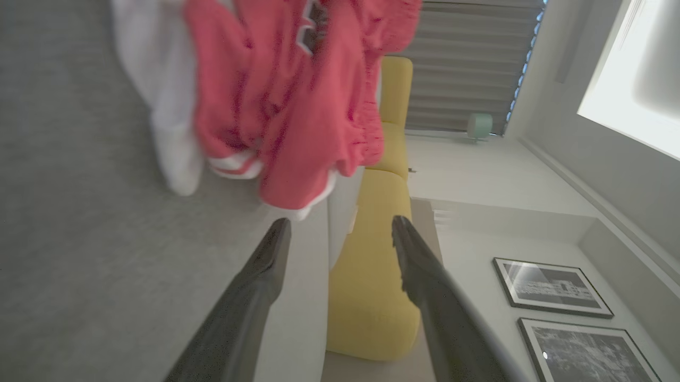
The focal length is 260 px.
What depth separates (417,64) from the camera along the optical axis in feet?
10.93

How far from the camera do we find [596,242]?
185.6cm

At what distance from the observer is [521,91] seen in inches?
123.91

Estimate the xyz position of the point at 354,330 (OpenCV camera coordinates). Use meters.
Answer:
(0.052, 0.454, 0.906)

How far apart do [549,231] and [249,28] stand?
2.62m

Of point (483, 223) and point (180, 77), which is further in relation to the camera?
point (483, 223)

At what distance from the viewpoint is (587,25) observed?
2.46m

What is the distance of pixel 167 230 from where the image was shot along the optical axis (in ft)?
0.38

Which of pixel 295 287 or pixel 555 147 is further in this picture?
pixel 555 147

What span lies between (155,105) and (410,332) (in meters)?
0.99

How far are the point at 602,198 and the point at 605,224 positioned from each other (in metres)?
0.47

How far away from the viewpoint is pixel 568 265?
1850 millimetres

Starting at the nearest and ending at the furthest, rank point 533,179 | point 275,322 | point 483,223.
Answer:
point 275,322 → point 483,223 → point 533,179

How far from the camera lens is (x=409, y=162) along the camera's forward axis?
273.2cm

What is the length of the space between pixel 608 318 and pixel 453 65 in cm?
304.3

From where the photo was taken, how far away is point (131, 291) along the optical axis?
0.10m

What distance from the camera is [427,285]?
0.07 meters

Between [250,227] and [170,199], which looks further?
[250,227]

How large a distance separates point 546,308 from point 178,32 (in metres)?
2.08

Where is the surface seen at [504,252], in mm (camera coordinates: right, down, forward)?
(1266, 392, 1968)

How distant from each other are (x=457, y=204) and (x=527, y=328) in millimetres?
970

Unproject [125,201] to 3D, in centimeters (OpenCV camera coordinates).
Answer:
(-8.1, 0.0, 9.5)

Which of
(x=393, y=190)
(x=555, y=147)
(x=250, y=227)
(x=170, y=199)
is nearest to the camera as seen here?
(x=170, y=199)
